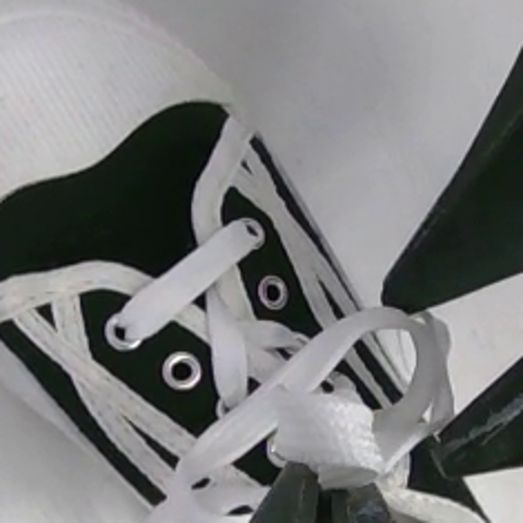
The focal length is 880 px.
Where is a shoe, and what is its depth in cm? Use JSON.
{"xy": [79, 196], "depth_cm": 20.1}
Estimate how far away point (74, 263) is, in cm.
19.7
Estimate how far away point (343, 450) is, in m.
0.140
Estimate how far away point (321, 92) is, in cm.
27.8
